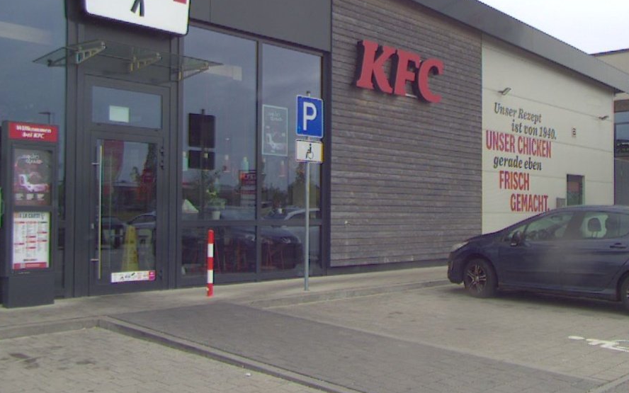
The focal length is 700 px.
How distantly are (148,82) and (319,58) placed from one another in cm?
385

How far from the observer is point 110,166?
137 ft

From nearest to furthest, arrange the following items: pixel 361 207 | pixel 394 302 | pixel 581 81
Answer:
pixel 394 302, pixel 361 207, pixel 581 81

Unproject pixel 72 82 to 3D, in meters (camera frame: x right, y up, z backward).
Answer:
(-3.35, 1.52, -9.71)

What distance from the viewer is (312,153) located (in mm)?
11208

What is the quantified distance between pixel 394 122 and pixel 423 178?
1506 mm

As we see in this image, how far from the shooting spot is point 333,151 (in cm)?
1118

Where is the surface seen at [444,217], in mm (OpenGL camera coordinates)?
(3007, -473, -16063)

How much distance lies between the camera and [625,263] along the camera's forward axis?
9803mm

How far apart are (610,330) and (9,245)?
23.9 feet

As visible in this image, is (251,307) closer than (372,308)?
Yes

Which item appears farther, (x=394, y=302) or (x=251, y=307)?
(x=394, y=302)

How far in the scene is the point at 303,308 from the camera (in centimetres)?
910

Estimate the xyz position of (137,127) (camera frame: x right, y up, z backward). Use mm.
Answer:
(-2624, 980, -10406)

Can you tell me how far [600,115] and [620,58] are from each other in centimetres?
1685

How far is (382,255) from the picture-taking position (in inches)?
576

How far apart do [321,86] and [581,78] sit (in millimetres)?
12154

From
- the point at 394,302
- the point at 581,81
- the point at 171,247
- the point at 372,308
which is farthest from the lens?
the point at 581,81

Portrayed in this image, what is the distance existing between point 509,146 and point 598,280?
908 cm

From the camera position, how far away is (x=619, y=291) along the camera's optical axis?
9.60 meters

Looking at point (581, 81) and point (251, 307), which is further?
point (581, 81)

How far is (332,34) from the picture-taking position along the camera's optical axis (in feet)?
43.7

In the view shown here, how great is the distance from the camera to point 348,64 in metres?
13.7
